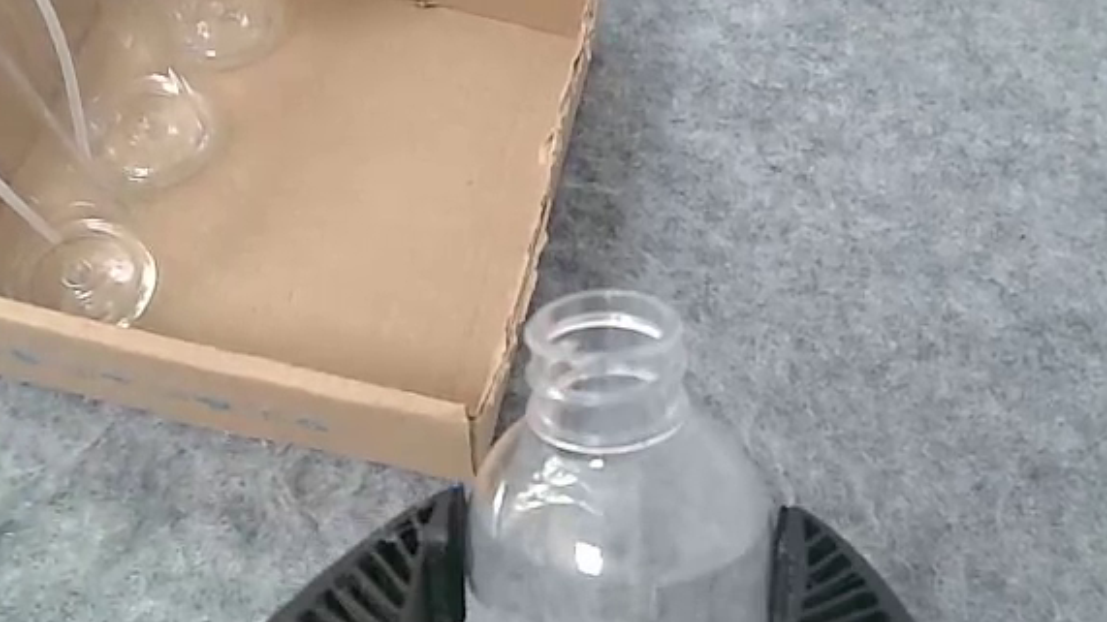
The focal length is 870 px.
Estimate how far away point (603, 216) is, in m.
0.288
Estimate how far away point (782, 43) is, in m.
0.319
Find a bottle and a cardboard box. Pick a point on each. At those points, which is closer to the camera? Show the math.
Bottle: at (619, 508), depth ≈ 13.3 cm
Cardboard box: at (347, 258), depth ≈ 27.6 cm
Comparison: 13.3 < 27.6
Answer: bottle
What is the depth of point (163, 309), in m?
0.265
